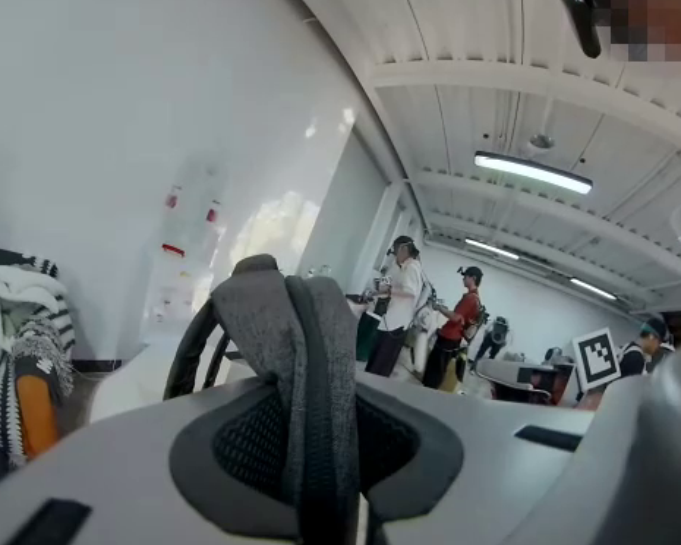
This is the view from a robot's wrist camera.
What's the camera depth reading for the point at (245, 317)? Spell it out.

nine centimetres

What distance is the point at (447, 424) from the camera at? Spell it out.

seven centimetres

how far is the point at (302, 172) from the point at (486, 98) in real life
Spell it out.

one hundred seventy-eight centimetres

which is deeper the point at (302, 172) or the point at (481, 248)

the point at (481, 248)

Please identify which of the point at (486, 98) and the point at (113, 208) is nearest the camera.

the point at (113, 208)

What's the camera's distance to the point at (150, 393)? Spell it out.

sixty centimetres

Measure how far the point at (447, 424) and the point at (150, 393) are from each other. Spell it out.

one hundred one centimetres

